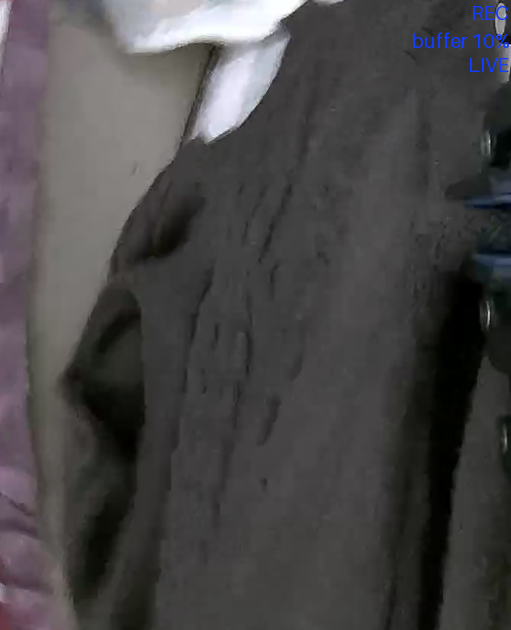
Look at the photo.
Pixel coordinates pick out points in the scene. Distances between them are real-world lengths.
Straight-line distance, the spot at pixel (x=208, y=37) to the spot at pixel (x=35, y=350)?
31.2 centimeters

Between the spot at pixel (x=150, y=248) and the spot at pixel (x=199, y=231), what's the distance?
6.2 centimeters

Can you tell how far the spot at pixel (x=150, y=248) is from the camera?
43.6 centimeters

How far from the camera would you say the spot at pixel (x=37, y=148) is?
46.0 centimeters

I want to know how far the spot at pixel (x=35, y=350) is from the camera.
47.7 centimeters

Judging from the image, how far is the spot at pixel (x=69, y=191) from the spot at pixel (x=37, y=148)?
5.1 centimeters

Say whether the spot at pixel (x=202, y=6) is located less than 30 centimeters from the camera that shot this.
no

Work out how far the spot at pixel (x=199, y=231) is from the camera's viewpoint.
39.2 centimeters

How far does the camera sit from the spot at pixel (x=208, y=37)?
45.2 centimeters

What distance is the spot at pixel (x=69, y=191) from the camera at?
49.3 centimeters

